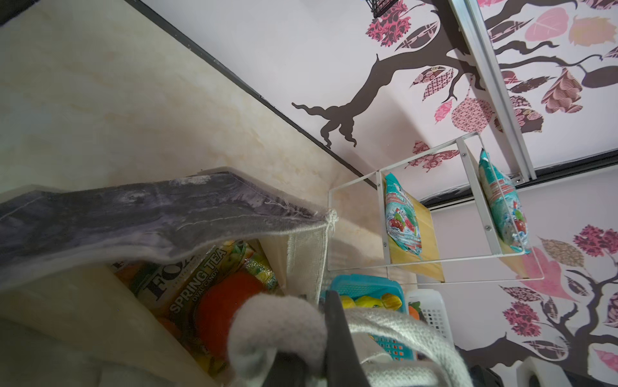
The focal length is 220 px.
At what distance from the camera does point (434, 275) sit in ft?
1.804

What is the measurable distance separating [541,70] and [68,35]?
0.864 metres

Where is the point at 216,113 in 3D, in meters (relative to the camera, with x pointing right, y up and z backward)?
(-0.195, 0.136, -0.439)

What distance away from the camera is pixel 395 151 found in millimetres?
739

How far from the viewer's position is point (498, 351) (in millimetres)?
654

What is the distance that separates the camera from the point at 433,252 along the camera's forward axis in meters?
0.593

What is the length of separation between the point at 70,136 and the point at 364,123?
1.985 feet

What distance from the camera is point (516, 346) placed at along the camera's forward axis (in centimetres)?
63.3

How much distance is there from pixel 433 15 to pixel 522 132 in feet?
1.478

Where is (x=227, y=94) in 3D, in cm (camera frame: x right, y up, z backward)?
(-18.6, 18.4, -47.2)

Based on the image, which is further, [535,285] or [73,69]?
[535,285]

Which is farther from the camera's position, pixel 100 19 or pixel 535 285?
pixel 535 285

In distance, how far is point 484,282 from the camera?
2.425 ft

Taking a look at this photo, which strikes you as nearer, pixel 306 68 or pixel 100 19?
pixel 100 19

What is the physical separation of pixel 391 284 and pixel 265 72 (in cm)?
55.7

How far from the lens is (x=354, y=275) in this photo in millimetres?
422

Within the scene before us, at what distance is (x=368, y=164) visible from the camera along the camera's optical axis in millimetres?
803

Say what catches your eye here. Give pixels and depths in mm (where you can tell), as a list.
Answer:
- cream woven handles (277,322): 72 mm
- glossy green-yellow sweet packet (200,284): 257 mm
- round red vegetable (227,311)
